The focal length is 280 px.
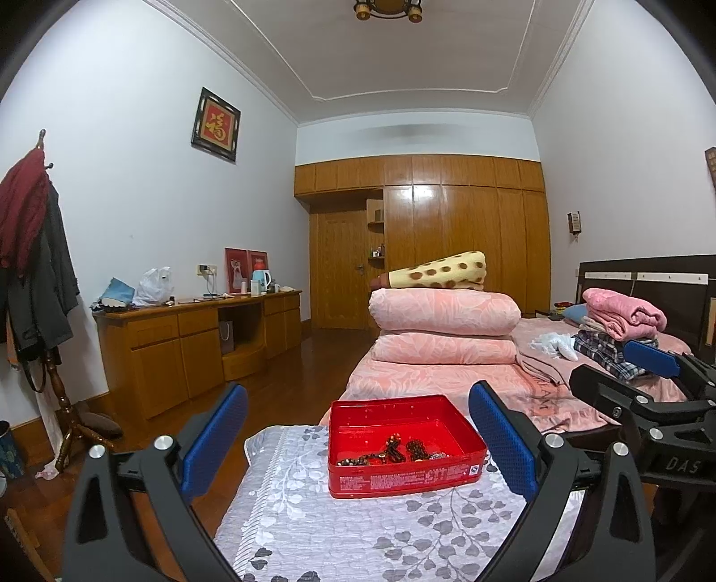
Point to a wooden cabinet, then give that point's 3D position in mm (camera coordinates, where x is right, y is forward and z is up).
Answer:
(197, 340), at (-1043, 1557, -234)

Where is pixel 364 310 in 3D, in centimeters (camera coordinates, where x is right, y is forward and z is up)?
(8.4, 408.2, -8.4)

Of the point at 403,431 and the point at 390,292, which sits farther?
the point at 390,292

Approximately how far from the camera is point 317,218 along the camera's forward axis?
4186mm

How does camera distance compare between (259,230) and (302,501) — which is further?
(259,230)

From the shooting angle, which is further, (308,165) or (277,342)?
(308,165)

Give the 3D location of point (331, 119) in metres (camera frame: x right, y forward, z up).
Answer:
(-0.406, 3.503, 2.836)

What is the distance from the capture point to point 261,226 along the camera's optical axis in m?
2.99

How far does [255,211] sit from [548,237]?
12.319 ft

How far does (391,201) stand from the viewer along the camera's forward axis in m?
3.43

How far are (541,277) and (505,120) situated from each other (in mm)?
2383

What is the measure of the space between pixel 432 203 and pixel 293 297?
210.7 centimetres

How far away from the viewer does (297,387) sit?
1904 millimetres

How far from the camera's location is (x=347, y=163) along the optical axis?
11.513 feet

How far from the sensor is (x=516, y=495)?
0.29 meters

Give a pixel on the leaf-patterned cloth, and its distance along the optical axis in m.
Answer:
(358, 528), 0.276 m

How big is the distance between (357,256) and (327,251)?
49.4cm

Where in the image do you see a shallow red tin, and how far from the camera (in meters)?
[405, 446], 0.473 meters

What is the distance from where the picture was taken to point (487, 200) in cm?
314.2

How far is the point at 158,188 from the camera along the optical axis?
153.0cm
